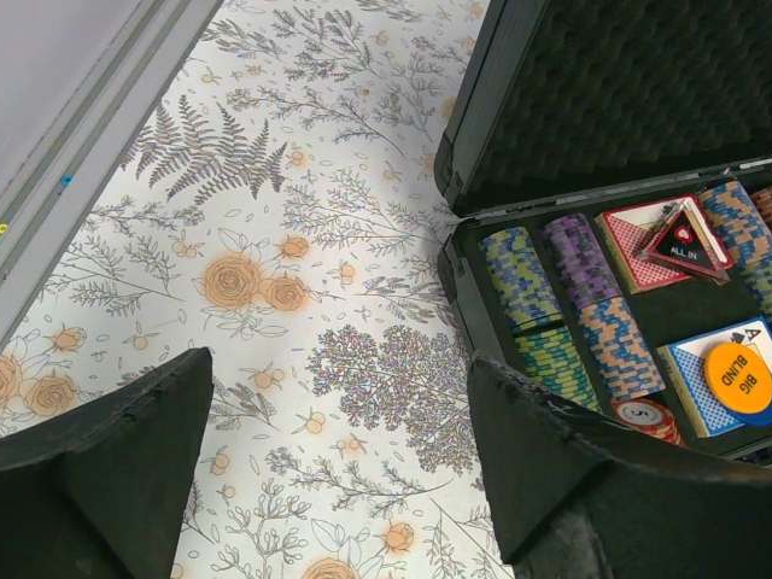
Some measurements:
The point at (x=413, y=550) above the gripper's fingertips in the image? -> no
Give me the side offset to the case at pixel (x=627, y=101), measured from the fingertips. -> 7.7 in to the right
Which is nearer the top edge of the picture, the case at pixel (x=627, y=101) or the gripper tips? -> the case at pixel (x=627, y=101)
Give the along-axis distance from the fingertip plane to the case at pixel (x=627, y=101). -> 9.7 in
